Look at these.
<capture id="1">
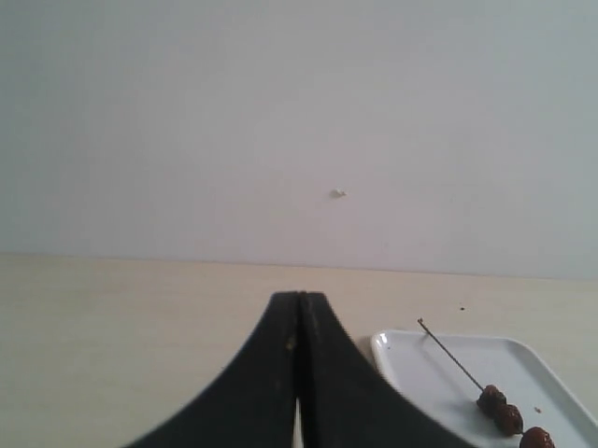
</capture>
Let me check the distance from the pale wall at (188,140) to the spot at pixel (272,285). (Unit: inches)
9.4 inches
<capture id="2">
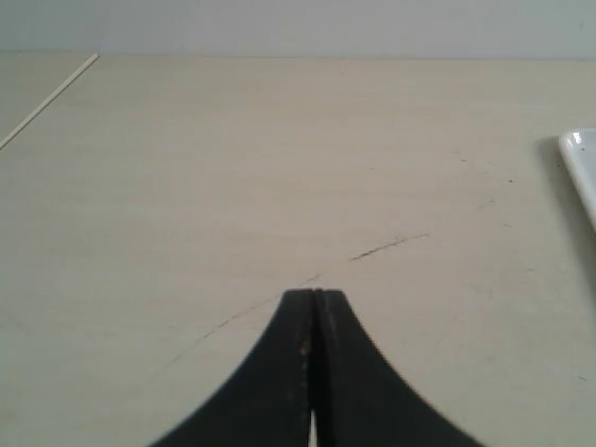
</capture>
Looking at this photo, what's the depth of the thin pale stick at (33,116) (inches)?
22.6 inches
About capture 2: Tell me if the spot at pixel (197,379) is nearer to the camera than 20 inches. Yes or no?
yes
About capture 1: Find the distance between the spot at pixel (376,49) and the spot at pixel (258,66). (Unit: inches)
6.5 inches
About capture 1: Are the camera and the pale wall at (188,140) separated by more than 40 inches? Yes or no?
no
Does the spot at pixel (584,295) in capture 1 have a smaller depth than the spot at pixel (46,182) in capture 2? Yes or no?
no
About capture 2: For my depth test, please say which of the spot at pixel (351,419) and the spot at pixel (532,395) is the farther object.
the spot at pixel (532,395)
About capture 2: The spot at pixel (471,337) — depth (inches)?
12.7 inches
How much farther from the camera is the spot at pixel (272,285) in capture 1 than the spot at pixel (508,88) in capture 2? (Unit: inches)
3.6 inches
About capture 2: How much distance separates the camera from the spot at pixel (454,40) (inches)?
24.7 inches
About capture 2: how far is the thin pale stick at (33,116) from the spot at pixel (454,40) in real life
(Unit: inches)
19.4 inches
